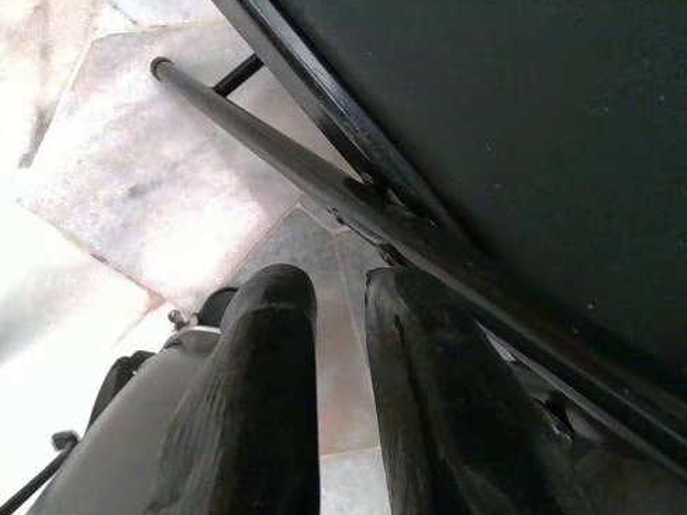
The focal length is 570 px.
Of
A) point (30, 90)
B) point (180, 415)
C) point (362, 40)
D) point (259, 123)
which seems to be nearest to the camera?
point (180, 415)

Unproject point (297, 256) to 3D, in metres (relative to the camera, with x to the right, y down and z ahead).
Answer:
(-0.054, 0.000, 0.657)

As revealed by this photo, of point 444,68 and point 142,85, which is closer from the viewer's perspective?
point 444,68

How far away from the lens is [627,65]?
0.250 metres

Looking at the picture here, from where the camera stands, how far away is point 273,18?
24.0 cm

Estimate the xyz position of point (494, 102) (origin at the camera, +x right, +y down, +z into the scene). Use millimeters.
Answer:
(64, -66, 243)

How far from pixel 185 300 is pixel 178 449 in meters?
0.603

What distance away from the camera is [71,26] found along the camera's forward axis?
0.595 metres

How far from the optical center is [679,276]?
0.260 metres

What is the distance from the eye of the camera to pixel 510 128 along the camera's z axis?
0.245 meters

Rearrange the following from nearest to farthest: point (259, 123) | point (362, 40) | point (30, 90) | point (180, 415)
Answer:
point (180, 415), point (362, 40), point (259, 123), point (30, 90)

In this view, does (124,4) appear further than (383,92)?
Yes

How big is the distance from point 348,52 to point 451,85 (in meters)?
0.045

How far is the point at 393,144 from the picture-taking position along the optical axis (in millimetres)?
247

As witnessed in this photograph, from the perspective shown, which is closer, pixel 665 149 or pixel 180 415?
pixel 180 415

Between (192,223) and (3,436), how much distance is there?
1.046ft

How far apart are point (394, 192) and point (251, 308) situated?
188mm

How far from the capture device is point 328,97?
24.8 centimetres

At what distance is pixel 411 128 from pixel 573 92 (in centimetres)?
7.2

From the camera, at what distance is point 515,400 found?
0.065 meters

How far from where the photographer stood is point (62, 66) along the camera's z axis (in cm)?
59.7

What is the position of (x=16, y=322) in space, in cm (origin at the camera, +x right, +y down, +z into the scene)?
(-36.7, 7.4, 61.6)

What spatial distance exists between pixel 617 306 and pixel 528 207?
6.1 cm
